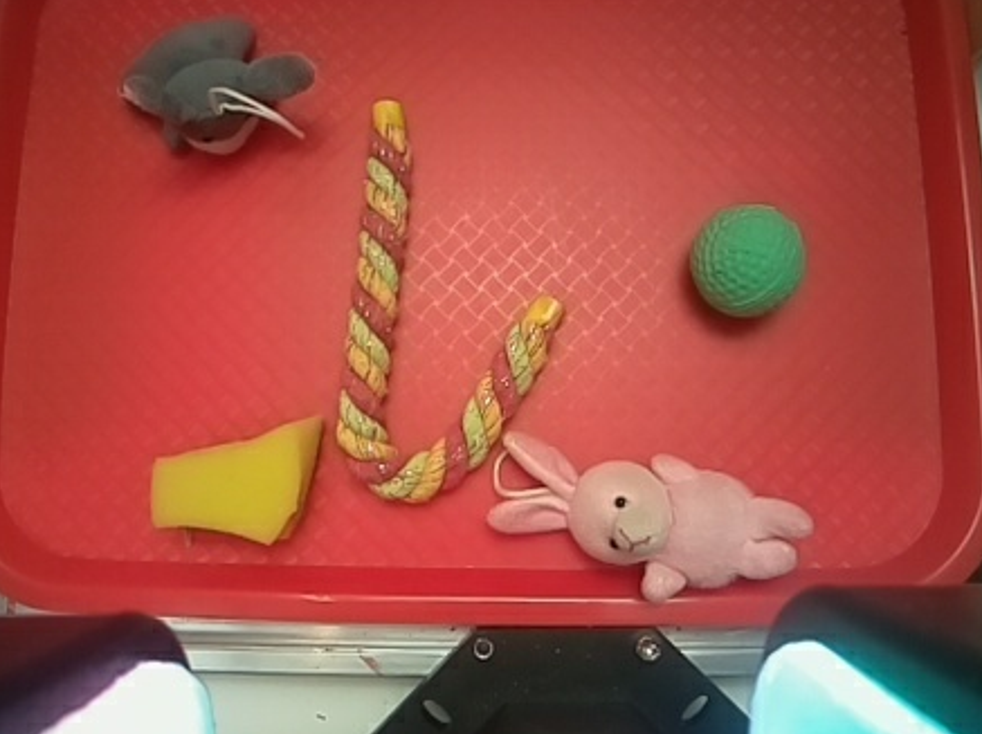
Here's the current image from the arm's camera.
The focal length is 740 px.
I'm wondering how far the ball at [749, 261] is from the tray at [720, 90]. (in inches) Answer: 3.4in.
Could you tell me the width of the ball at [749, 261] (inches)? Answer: 1.6in.
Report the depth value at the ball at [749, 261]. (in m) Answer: 0.265m.
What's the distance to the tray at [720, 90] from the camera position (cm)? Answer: 30.3cm.
